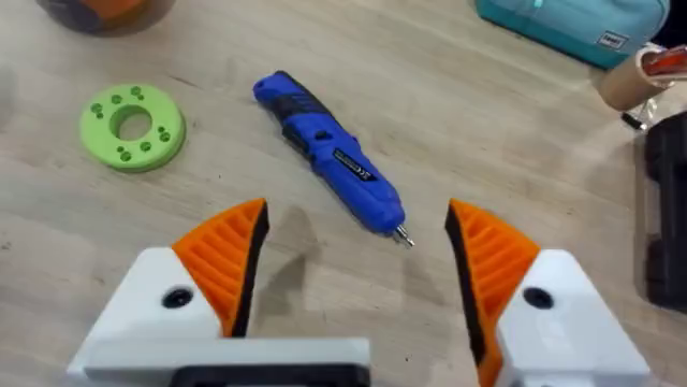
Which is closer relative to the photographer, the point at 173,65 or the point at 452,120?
the point at 173,65

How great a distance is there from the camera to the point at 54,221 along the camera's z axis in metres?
0.304

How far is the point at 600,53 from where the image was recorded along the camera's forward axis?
41.4 centimetres

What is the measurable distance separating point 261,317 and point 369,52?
0.262m

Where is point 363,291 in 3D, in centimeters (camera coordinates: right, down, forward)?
(1.3, 8.8, 33.3)

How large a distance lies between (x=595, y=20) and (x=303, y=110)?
306 mm

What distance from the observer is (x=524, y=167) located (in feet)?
1.271

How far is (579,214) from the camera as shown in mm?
387

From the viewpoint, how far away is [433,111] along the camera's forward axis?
38.2 centimetres

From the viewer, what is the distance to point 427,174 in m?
0.370

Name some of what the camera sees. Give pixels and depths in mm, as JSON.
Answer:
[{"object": "screwdriver", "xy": [326, 151], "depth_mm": 313}]

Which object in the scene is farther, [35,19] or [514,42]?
[514,42]

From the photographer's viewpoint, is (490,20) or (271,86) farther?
(490,20)

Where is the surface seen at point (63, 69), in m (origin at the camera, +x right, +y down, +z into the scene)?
(-0.237, -0.099, 0.326)

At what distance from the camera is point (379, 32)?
0.386 metres

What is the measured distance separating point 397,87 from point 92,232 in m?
0.291

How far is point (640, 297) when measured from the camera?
379 millimetres

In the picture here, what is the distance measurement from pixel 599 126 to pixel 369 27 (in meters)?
0.261
